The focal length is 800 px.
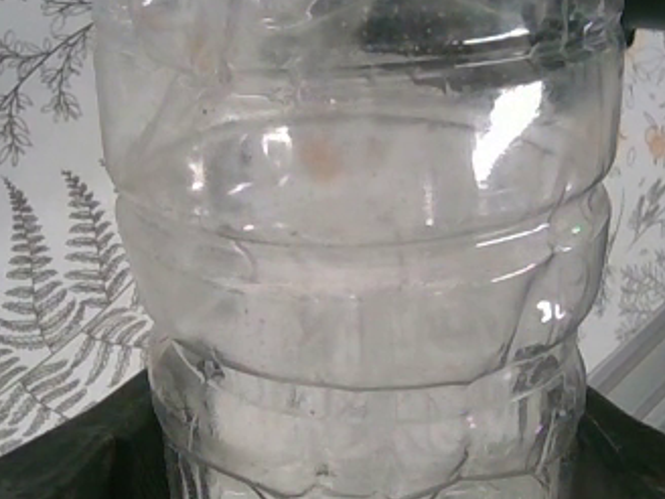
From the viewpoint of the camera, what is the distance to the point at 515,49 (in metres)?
0.087

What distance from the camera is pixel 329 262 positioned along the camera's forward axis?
8.6 centimetres

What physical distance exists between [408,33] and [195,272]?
0.036 m

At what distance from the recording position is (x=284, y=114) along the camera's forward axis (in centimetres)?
8.6

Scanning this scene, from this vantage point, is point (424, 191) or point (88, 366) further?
point (88, 366)

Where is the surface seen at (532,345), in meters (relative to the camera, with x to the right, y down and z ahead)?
(0.024, 0.012, 0.095)

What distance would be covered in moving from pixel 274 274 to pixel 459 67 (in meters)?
0.030

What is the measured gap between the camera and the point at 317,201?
8.6 centimetres

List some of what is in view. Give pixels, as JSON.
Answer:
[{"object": "plain clear bottle", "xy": [361, 282]}]

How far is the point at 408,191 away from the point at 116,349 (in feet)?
0.677

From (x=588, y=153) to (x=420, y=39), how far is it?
24 mm

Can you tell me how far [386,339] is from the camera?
3.51 inches

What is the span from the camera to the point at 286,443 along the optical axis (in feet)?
0.310

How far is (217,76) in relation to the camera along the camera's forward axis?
88 mm

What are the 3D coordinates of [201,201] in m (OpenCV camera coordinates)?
(-0.014, -0.005, 0.089)

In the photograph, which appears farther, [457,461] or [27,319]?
[27,319]

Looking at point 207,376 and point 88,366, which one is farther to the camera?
point 88,366

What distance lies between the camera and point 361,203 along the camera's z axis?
0.086 m
